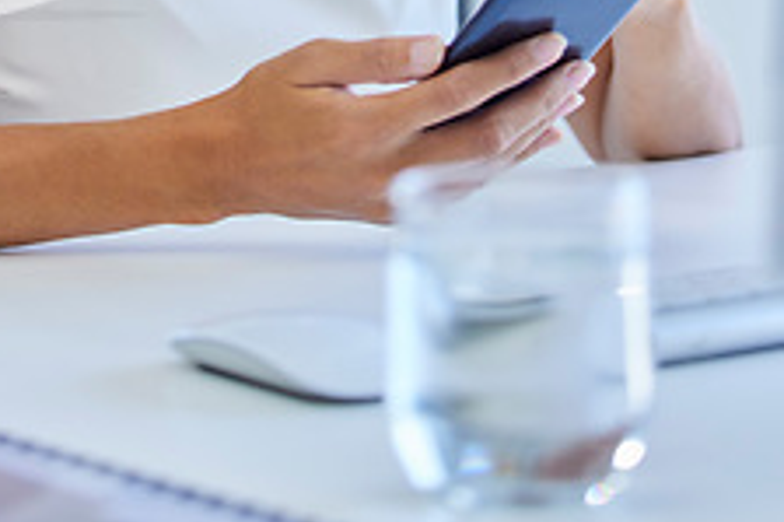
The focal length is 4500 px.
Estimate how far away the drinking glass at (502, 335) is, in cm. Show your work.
Endpoints: (519, 168), (519, 499)
Physical span ≈ 10.3 cm
Apparent span = 499 − 168 = 331 px
Depth = focal length × physical span ÷ apparent span = 4500 × 10.3 ÷ 331 = 140.0 cm
